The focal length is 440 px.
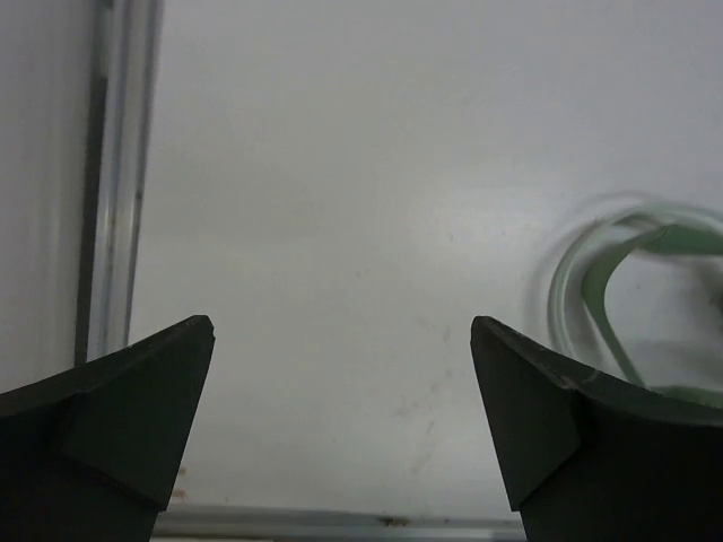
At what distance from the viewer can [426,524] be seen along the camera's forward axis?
38.7cm

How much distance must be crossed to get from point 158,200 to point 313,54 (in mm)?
199

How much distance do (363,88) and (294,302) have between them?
0.210 metres

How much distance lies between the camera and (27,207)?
0.364 metres

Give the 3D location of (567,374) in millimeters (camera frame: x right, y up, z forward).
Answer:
(43, -21, 93)

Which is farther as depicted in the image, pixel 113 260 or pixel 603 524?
pixel 113 260

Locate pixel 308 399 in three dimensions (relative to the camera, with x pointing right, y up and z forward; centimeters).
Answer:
(-4.9, -10.8, 39.1)

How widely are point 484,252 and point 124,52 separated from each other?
0.402 m

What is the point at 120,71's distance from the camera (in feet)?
1.416

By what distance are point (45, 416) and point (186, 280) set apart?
34.1 cm

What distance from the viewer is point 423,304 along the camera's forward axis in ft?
1.317

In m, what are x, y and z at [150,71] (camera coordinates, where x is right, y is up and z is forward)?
(-0.205, 0.197, 0.419)

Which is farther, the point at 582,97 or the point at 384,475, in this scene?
the point at 582,97

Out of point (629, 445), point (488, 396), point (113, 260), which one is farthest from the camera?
point (113, 260)

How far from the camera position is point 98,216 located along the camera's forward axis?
0.414 meters

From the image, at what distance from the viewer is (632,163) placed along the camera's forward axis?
1.378 ft

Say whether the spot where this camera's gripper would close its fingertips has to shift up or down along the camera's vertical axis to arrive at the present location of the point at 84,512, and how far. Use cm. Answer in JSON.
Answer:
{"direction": "down", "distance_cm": 2.8}

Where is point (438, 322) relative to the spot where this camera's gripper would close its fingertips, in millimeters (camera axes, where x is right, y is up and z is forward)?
(73, -25, 251)

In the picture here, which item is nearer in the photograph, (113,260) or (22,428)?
(22,428)

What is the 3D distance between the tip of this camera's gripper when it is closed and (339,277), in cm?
25.2

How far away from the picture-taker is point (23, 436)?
0.067 meters

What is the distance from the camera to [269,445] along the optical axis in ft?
1.267

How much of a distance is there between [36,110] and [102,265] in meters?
0.142

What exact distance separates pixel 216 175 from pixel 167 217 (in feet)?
0.190

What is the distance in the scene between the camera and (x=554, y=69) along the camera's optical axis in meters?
0.425

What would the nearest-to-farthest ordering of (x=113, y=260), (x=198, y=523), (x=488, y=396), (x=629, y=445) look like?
(x=629, y=445)
(x=488, y=396)
(x=198, y=523)
(x=113, y=260)

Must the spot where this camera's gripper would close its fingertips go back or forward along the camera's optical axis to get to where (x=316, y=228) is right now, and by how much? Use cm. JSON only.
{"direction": "forward", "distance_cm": 25.4}
